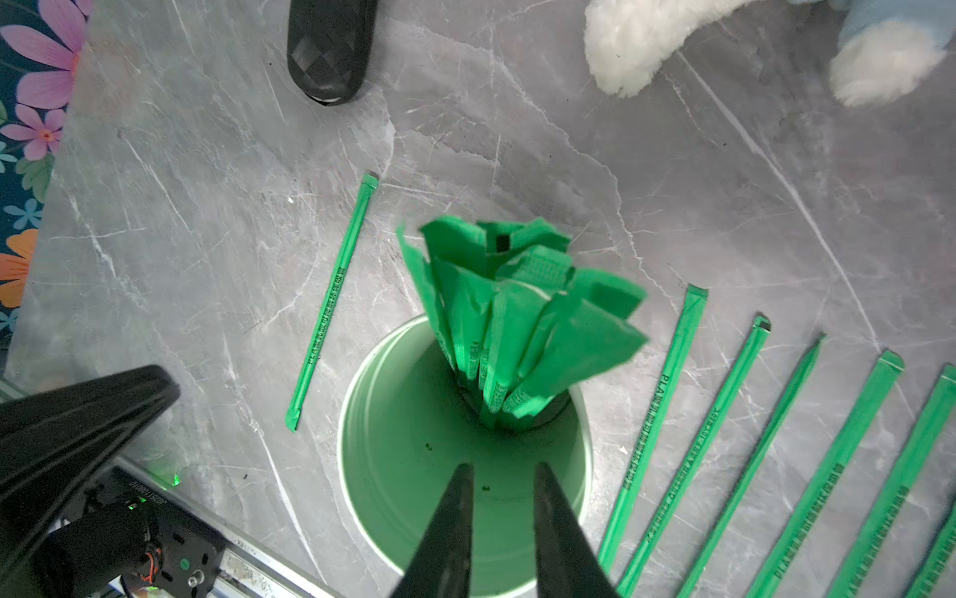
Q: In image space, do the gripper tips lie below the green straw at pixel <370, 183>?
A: Yes.
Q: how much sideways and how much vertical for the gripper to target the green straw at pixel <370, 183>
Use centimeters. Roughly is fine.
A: The move is 11 cm to the left and 3 cm up.
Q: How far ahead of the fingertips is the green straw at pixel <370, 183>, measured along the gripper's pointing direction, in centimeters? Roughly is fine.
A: Something like 24 cm.
